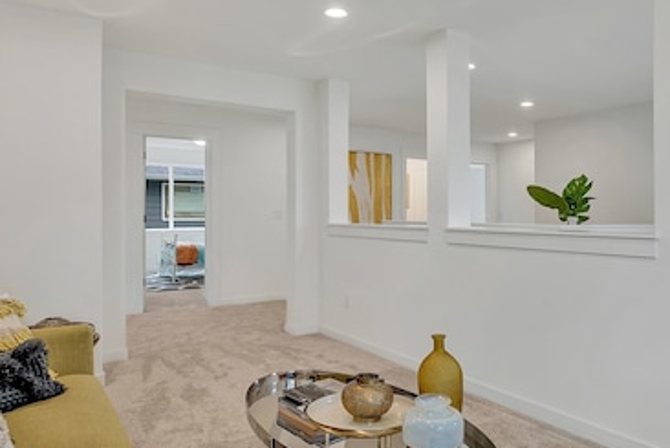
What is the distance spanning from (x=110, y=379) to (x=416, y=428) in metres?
2.89

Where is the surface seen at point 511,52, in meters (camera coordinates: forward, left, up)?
(3.94, -1.42, 1.36)

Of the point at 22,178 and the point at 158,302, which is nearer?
the point at 22,178

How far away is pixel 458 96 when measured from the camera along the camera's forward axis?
3.50 meters

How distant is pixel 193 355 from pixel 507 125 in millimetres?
5171

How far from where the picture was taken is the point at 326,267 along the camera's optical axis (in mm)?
4847

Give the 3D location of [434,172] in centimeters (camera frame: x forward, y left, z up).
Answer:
(354, -72, 36)

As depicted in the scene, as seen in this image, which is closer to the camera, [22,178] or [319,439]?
[319,439]

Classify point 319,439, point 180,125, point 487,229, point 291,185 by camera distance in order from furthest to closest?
1. point 180,125
2. point 291,185
3. point 487,229
4. point 319,439

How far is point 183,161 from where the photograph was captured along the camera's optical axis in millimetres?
10855

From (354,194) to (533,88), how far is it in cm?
309

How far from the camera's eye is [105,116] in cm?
407

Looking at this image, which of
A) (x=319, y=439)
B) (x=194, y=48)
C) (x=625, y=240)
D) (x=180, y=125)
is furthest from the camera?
(x=180, y=125)

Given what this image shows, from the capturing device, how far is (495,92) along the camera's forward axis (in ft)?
17.3

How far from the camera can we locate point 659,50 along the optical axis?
2.20m

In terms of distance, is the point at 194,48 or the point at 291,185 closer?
the point at 194,48

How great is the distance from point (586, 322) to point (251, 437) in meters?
1.80

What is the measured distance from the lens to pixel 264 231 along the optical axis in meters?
6.81

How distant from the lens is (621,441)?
2.29m

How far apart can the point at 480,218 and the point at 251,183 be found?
14.5 ft

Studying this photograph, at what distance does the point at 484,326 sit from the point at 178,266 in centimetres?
690

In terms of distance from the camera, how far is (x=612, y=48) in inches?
148

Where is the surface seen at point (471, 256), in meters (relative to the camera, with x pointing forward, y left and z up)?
(3.22, -0.89, -0.22)
